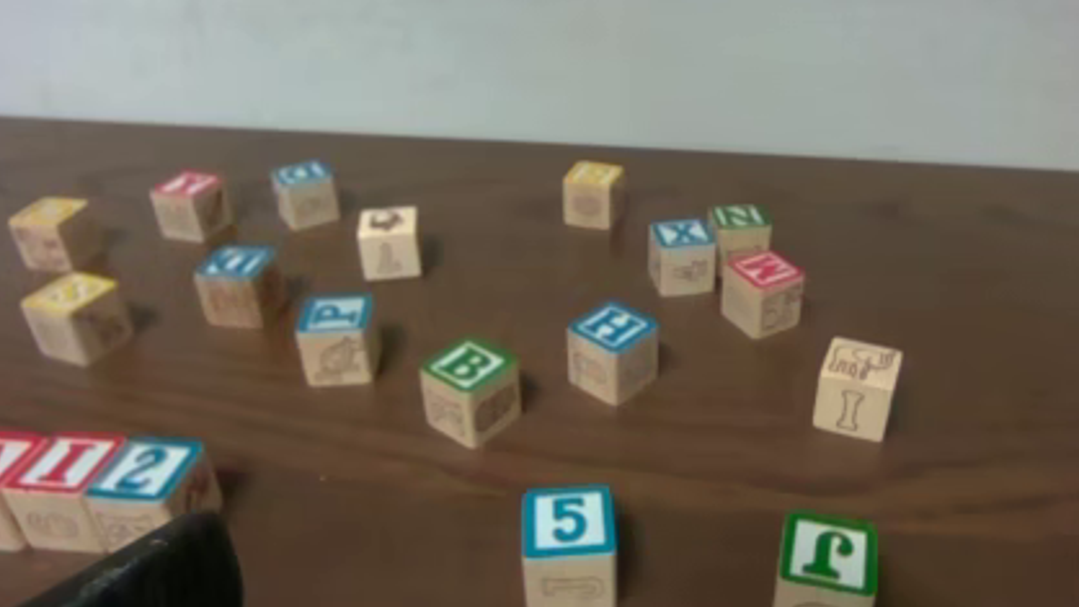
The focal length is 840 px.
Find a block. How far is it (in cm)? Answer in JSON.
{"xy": [566, 512], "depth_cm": 27.9}
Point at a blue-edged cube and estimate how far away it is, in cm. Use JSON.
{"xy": [336, 339], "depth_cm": 36.8}
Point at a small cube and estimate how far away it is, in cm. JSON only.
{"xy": [613, 331], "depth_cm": 36.7}
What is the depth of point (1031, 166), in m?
0.60
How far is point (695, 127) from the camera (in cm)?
61.2
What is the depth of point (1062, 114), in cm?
58.1
